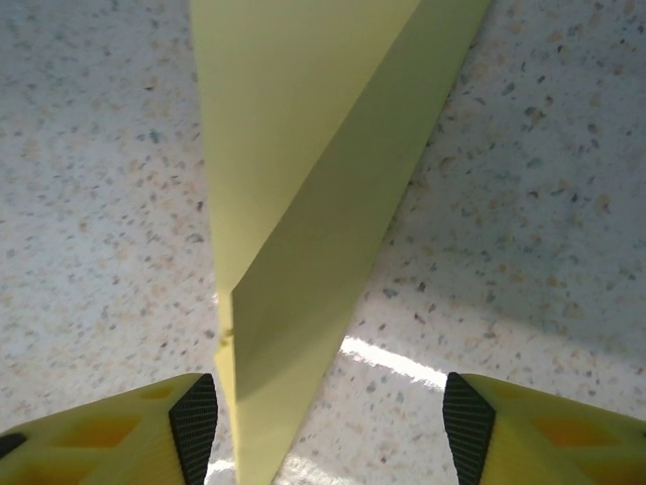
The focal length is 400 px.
Input: From the camera's point of view, which is nearer: the point at column 501, row 161 or the point at column 163, row 214? Tell me briefly.
Output: Looks like the point at column 501, row 161.
Input: From the camera's point of view, which is nearer: the point at column 517, row 314 or the point at column 265, row 369? Tell me briefly.
Output: Looks like the point at column 517, row 314.
Input: What's the range from the camera to the point at column 257, row 249? Tell me briefly.
Output: The point at column 257, row 249 sits about 0.140 m away.
